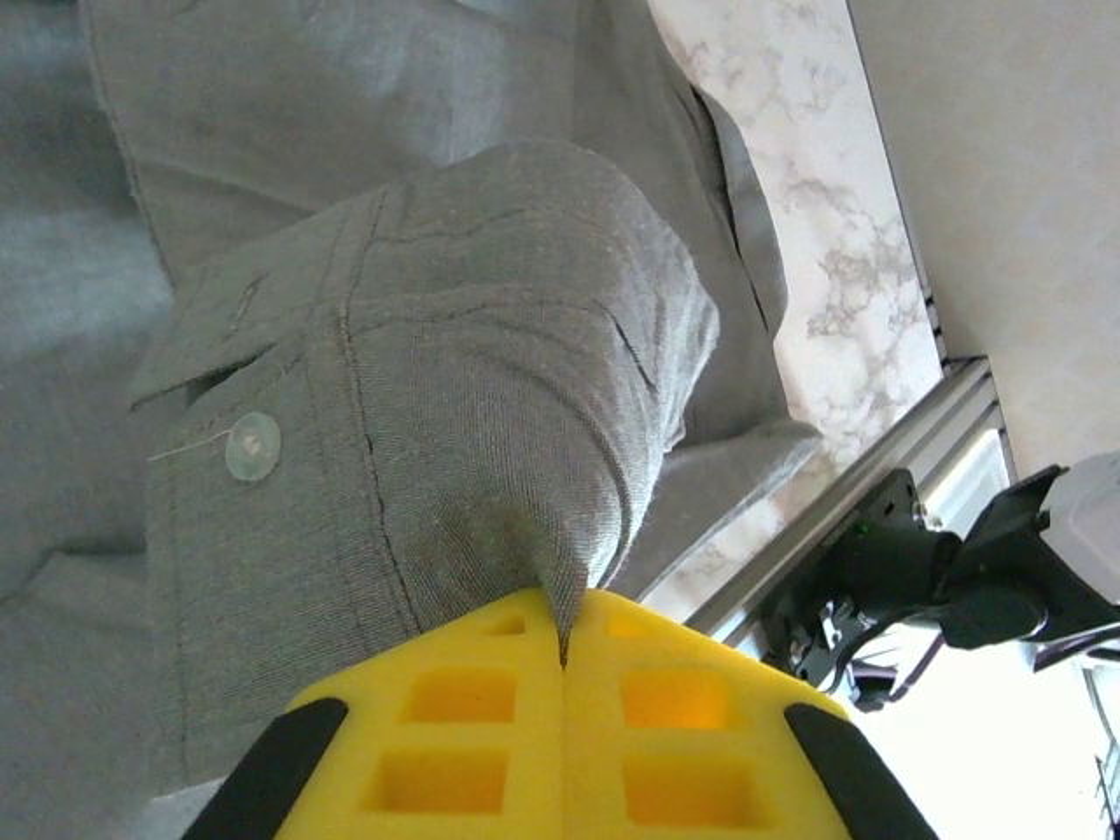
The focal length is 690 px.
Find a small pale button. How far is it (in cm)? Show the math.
Position in the image: (254, 436)
Endpoints: (253, 413), (253, 480)
Apparent size = 480 - 413 = 67 px
Actual size: about 1.2 cm
Distance = focal length * actual size / apparent size = 690 * 1.2 / 67 = 12.4 cm
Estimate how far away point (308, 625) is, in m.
0.11
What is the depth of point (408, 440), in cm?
10.9
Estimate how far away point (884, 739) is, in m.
0.48
